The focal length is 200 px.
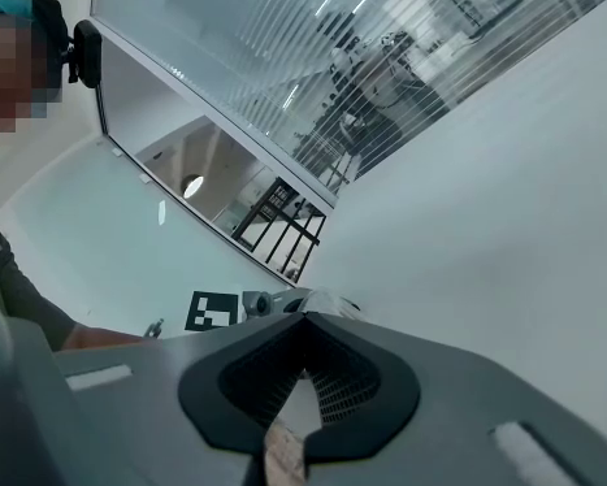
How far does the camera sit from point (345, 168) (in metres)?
0.605

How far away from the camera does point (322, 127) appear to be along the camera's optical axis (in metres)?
0.527

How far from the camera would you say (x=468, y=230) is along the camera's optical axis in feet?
0.625

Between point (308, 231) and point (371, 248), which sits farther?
point (308, 231)

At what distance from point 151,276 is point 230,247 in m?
0.567

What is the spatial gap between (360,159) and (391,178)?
6.92 inches

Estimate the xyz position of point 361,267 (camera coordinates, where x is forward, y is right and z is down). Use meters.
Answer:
(0.331, 0.100, 0.042)

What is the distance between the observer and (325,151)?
587 millimetres

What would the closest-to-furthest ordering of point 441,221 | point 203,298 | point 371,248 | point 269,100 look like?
point 203,298, point 441,221, point 371,248, point 269,100

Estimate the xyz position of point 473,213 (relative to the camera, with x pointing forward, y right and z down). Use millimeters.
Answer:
(194, 210, -30)

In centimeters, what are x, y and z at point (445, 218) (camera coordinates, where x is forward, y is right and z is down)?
(23.3, 19.4, -2.9)

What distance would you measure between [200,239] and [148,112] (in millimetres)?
1274

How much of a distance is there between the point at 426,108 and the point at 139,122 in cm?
202.0

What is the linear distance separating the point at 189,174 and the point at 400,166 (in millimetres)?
4040

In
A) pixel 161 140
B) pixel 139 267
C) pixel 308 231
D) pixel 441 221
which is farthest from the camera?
pixel 308 231

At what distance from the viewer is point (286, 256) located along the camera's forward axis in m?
2.025

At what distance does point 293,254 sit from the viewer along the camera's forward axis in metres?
2.003

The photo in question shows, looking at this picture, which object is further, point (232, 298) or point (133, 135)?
point (133, 135)

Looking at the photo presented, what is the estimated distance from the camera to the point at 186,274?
3.862 feet

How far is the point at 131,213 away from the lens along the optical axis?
1.061m

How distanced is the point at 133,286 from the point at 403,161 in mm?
1452

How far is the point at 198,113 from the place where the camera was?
1687 millimetres
